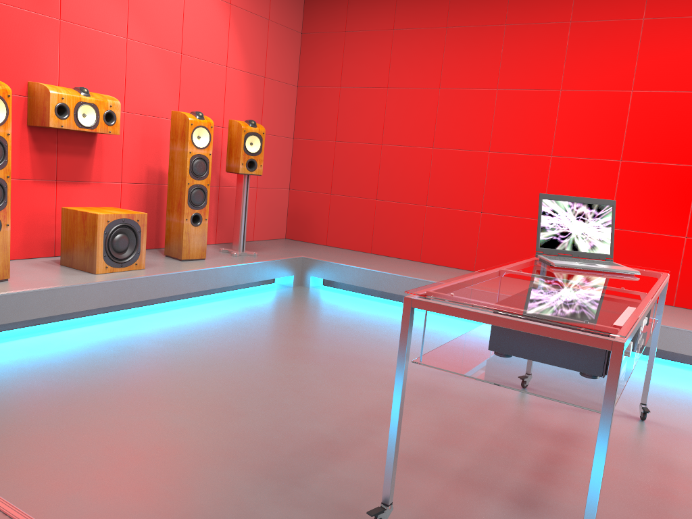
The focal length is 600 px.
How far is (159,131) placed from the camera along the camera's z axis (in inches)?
178

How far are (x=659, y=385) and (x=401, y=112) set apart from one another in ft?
10.1

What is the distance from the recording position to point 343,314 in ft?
13.7

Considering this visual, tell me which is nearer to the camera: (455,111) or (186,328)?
(186,328)

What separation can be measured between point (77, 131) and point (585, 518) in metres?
3.74

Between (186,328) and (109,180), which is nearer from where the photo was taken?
(186,328)

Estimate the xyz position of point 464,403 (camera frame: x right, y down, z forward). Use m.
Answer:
(0.54, 0.66, 2.72)

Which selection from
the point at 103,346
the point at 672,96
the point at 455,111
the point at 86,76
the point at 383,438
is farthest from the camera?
the point at 455,111

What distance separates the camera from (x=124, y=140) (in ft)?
14.0

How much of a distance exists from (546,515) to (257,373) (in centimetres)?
147

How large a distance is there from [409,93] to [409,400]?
3.30 meters

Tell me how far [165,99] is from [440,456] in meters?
3.47

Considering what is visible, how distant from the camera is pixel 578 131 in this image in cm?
454

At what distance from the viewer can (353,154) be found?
18.3ft

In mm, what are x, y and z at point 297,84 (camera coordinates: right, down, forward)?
(-477, -1702, 5840)

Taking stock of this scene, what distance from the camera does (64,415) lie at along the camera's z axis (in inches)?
87.5

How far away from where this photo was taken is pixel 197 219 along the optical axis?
430 cm

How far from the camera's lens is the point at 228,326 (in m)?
3.62

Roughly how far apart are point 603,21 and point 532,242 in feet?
5.57

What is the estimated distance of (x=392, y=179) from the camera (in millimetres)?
5389

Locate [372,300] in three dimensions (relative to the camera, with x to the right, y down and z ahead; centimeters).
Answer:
(21, 32, 473)

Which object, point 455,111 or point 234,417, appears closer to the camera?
point 234,417

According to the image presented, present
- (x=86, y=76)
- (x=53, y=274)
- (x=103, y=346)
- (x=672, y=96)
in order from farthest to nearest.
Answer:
1. (x=672, y=96)
2. (x=86, y=76)
3. (x=53, y=274)
4. (x=103, y=346)
